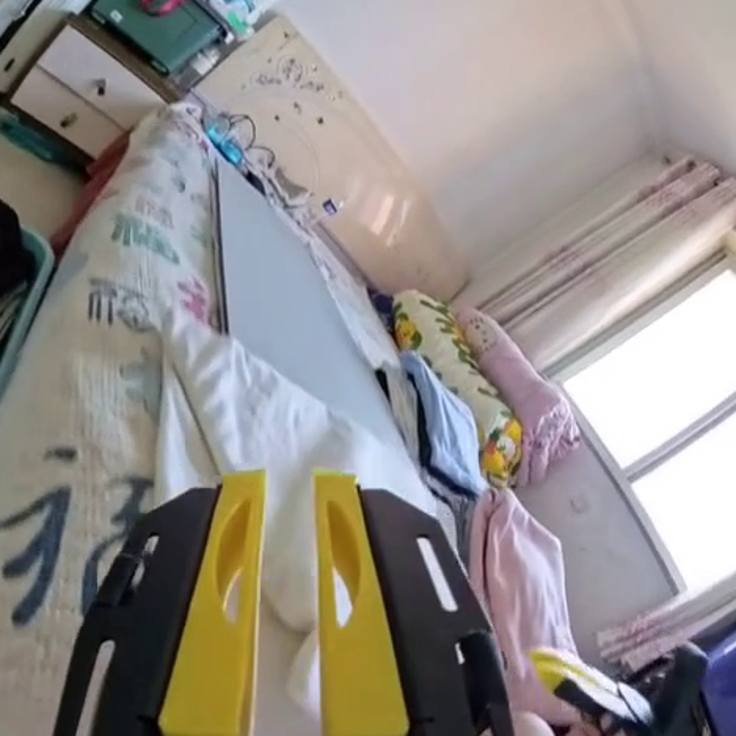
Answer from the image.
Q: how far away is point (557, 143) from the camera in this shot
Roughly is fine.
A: 269 cm, roughly.
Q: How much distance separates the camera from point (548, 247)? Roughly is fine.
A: Around 283 cm.
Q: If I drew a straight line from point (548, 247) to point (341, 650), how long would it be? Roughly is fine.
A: About 314 cm, straight-line.
